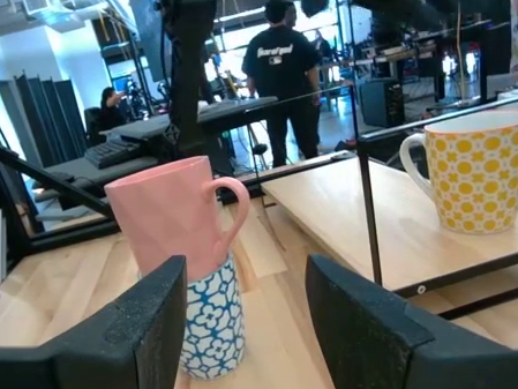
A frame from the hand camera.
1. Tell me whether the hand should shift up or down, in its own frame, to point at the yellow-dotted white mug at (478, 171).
down
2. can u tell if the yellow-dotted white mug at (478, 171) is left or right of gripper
right
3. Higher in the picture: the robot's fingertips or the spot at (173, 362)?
the robot's fingertips
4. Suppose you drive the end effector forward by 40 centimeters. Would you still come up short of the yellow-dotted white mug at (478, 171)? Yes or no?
no
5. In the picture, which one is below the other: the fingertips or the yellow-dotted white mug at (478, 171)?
the fingertips
